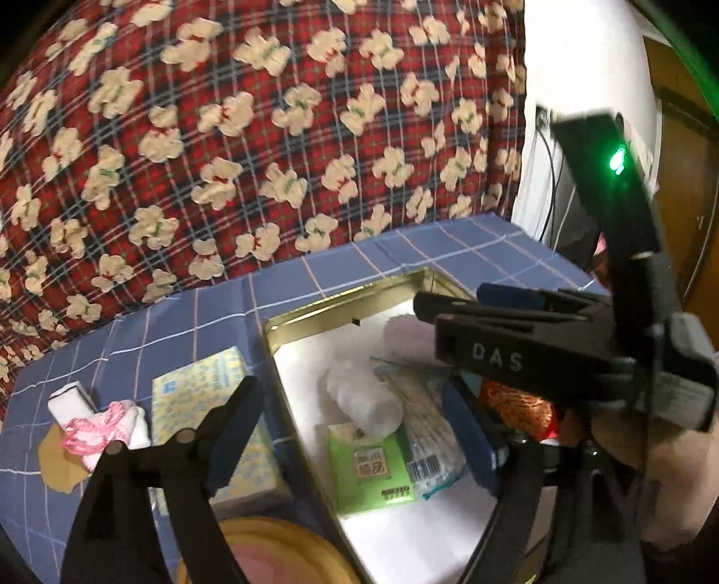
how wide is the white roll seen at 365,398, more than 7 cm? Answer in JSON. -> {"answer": false}
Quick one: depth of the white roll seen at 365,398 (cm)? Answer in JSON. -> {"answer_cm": 17.0}
